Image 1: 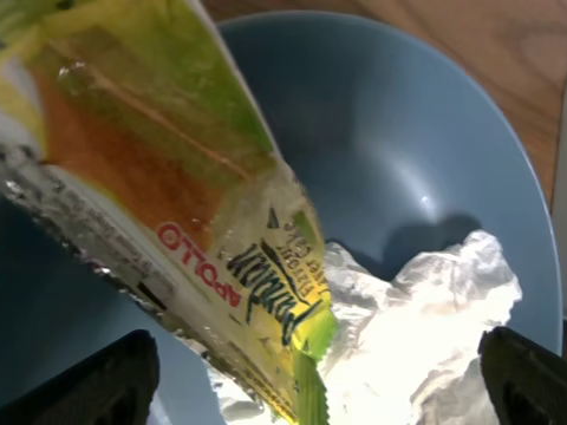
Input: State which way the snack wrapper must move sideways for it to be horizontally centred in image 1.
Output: right
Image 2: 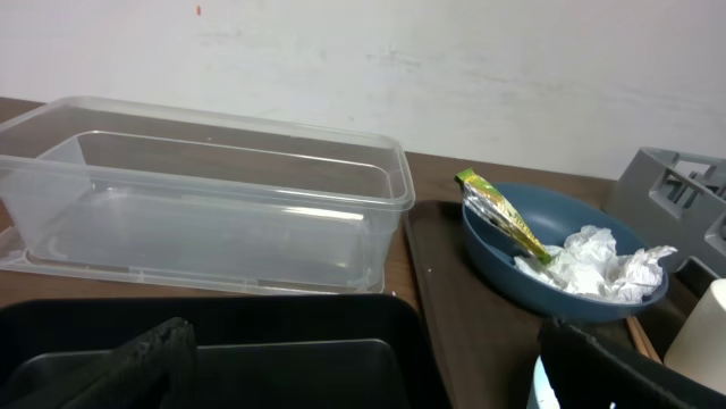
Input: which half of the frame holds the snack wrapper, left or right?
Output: right
